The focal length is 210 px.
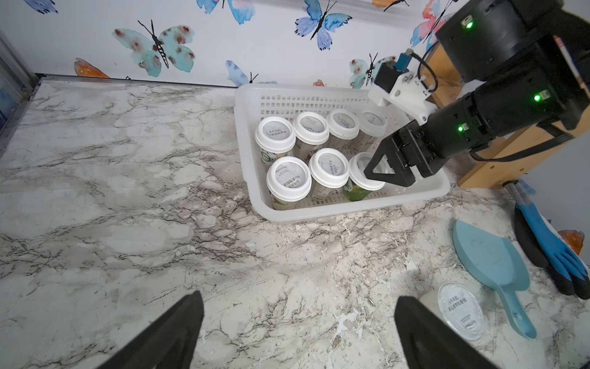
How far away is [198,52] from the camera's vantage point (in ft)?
1.570

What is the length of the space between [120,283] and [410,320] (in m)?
0.343

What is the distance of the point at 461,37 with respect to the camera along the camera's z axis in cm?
17.3

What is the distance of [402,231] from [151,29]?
64.4 cm

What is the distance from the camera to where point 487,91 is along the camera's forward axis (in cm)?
19.0

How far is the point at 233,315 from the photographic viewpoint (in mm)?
281

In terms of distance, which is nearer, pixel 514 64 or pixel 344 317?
pixel 514 64

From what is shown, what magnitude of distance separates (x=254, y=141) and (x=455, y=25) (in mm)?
295

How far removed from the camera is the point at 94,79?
17.78 inches

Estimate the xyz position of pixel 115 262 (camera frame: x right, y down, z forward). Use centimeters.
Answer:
(-24.9, 9.5, 28.2)

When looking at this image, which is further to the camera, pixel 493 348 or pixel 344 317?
pixel 493 348

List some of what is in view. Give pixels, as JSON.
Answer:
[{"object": "white perforated basket", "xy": [319, 213]}]

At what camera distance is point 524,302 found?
0.390 meters

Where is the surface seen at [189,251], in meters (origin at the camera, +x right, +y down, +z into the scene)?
(-0.162, 0.089, 0.309)

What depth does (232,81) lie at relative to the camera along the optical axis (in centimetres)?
55.0

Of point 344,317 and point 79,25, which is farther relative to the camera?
point 79,25

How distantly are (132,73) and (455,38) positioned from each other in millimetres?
614

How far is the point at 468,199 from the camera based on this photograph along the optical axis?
507 mm
